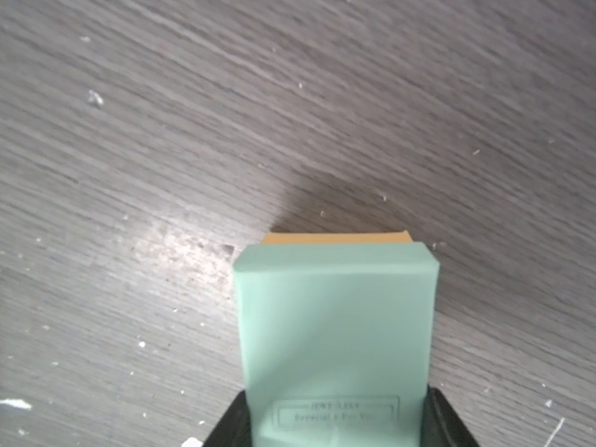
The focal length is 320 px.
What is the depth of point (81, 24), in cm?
9.5
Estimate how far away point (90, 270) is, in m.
0.117
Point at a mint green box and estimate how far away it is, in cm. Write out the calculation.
Pixel: (315, 434)
Edge pixels: (244, 374), (427, 374)
Size in pixels = 427 - 244 = 183 px
True size ≈ 4.5 cm
Distance from the camera = focal length * true size / size in pixels = 320 * 4.5 / 183 = 7.9 cm
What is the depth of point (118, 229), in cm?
11.3
